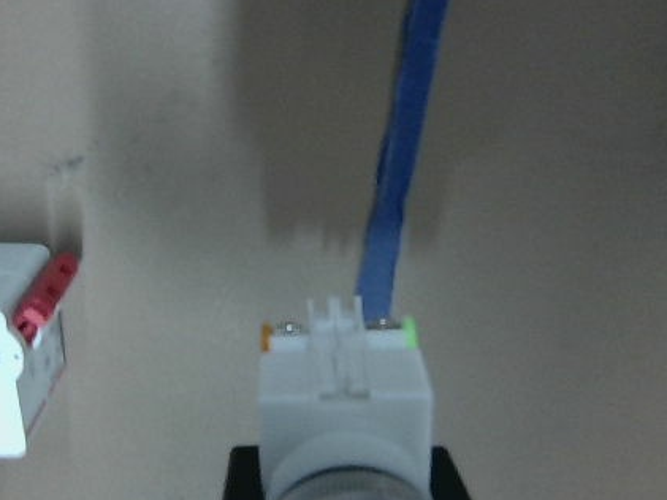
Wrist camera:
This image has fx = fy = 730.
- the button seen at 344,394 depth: 5.2in.
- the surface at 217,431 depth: 9.0in.
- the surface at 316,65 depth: 7.0in.
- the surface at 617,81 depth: 7.2in.
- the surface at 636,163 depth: 7.6in.
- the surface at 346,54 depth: 7.0in.
